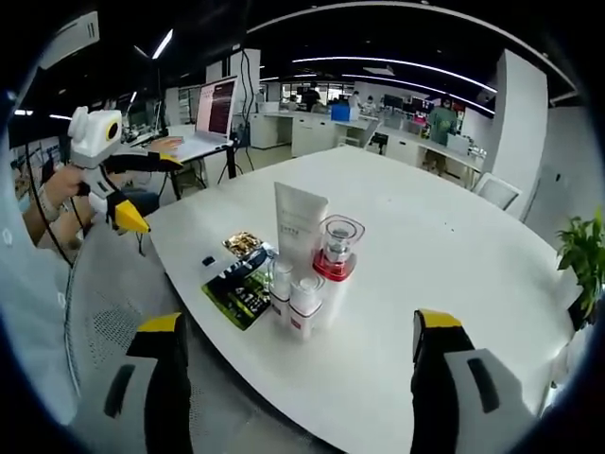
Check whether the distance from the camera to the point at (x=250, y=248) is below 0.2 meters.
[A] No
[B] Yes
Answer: [A] No
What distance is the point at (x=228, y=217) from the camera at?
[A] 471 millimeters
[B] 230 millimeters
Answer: [A] 471 millimeters
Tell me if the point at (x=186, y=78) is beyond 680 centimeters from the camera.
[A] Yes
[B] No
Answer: [B] No
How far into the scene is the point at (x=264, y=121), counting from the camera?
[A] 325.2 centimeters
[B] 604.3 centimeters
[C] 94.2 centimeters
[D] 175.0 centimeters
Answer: [A] 325.2 centimeters
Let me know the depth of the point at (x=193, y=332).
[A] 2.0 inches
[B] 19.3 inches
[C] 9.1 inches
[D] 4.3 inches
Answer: [C] 9.1 inches
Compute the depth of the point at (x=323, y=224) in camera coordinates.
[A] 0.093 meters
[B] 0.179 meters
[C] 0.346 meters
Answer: [B] 0.179 meters
